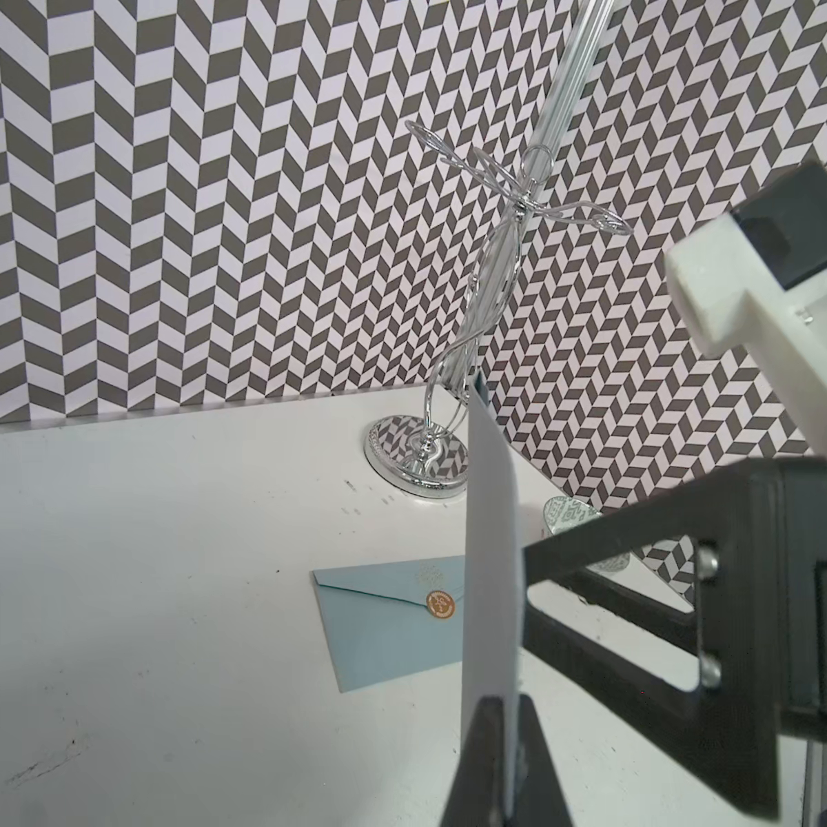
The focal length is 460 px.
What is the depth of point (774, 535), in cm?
9.5
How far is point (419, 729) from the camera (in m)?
0.36
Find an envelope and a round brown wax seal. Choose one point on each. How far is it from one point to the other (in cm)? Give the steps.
Envelope: at (393, 635), depth ≈ 40.8 cm
Round brown wax seal: at (438, 601), depth ≈ 45.8 cm
Difference in the image plane ≈ 3.8 cm
Depth difference = 45.8 - 40.8 = 5.0 cm
Total distance = sqrt(difference in the image plane^2 + depth difference^2) = sqrt(3.8^2 + 5.0^2) = 6.3 cm
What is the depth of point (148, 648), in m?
0.32
